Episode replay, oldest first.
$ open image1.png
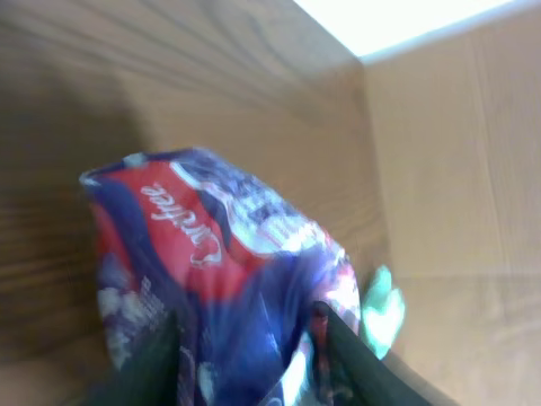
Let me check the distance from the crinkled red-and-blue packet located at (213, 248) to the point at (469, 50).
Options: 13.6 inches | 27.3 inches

27.3 inches

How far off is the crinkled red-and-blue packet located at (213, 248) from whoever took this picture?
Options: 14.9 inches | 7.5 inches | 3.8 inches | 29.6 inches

3.8 inches

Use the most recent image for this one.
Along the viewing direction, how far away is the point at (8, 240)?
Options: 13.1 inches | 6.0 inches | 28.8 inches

6.0 inches

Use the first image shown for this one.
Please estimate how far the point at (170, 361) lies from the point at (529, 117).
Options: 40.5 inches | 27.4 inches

27.4 inches

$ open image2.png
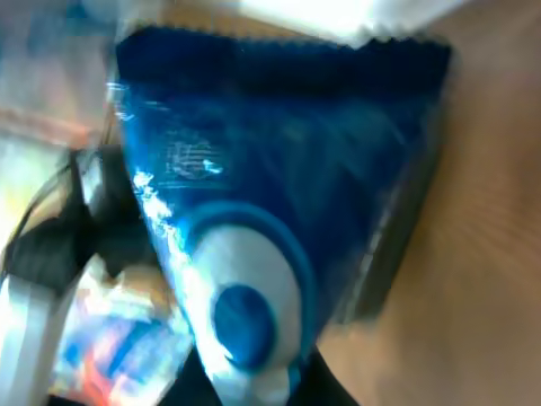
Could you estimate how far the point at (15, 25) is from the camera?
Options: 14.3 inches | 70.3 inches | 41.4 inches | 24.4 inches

41.4 inches

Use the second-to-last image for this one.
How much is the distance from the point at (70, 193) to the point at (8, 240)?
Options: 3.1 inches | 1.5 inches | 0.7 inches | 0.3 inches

1.5 inches

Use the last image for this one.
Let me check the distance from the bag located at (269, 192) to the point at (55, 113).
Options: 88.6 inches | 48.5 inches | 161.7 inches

48.5 inches

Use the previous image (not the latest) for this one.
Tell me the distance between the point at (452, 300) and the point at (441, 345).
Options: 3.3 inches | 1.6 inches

3.3 inches

